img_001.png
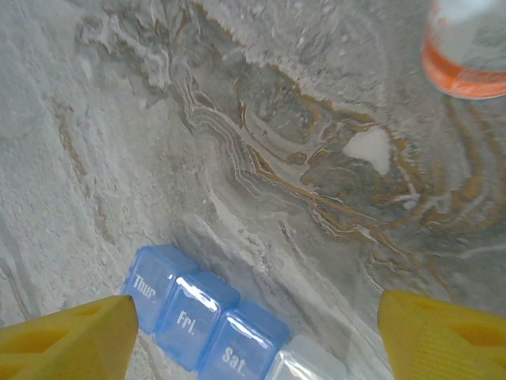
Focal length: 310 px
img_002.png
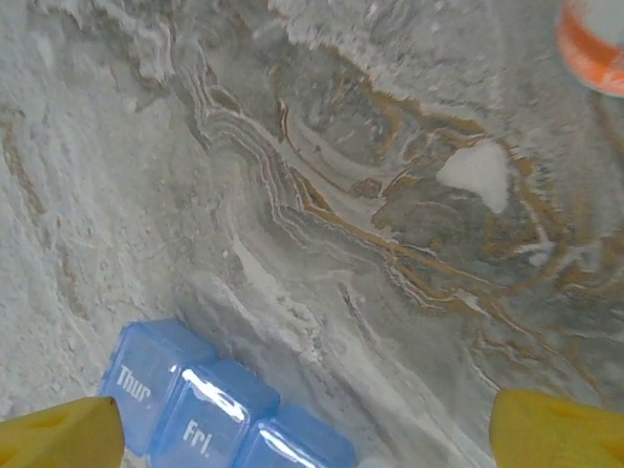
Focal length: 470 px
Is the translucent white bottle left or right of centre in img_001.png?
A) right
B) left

A

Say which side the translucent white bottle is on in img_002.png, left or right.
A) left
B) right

B

